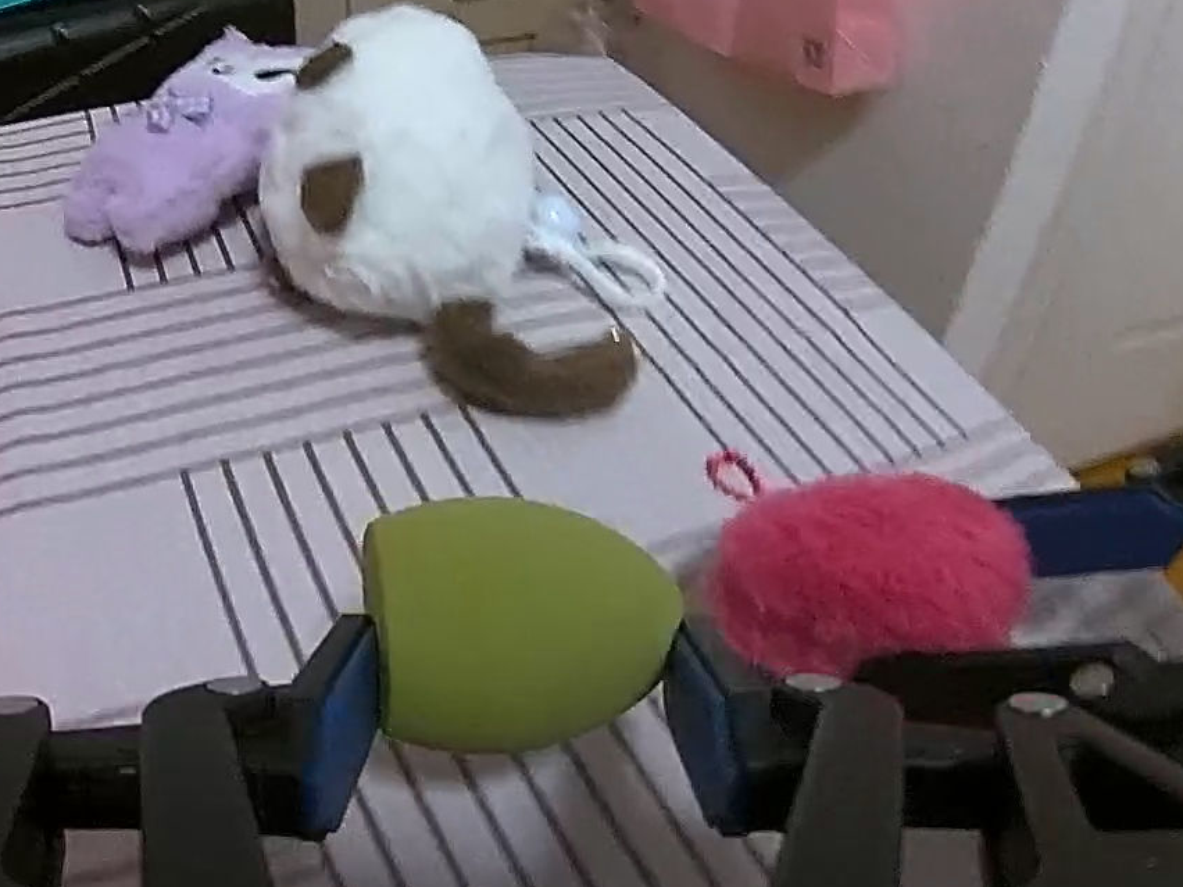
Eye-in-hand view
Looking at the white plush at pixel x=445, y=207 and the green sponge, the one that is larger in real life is the white plush.
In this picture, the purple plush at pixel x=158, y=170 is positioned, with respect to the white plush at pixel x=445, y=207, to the left.
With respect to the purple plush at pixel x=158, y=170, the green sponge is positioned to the right in the frame.
